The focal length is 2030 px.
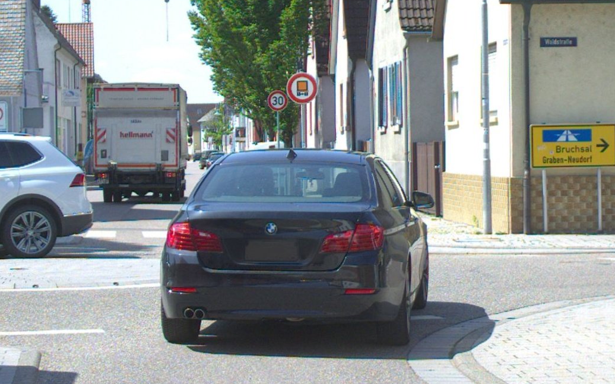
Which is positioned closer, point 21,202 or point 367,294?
point 367,294

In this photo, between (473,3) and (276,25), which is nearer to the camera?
(473,3)

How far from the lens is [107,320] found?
17503 mm

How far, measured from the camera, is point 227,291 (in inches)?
564

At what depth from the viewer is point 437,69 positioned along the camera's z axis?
152 feet

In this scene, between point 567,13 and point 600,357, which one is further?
point 567,13

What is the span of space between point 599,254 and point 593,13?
6297 millimetres

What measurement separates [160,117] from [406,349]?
45309mm

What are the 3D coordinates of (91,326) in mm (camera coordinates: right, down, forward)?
(-1790, 1105, 16898)

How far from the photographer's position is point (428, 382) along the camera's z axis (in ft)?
43.6

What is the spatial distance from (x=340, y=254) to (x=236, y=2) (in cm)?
4658

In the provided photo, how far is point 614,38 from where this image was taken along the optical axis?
32.5 meters

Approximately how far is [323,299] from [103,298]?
18.7 feet

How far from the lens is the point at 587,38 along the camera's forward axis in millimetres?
32505

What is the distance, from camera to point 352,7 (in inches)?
2552

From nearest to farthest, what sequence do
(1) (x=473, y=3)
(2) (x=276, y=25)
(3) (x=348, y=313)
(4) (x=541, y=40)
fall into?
(3) (x=348, y=313), (4) (x=541, y=40), (1) (x=473, y=3), (2) (x=276, y=25)

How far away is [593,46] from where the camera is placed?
32.5m

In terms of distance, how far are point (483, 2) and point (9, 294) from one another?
18.9 metres

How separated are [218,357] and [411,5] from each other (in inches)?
1379

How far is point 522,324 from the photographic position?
16.9 metres

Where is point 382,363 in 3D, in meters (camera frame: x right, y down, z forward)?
(0.52, 1.20, 14.27)

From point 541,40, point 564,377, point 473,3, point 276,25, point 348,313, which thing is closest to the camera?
point 564,377

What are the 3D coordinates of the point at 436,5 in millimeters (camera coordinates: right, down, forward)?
(2958, -4264, 46628)
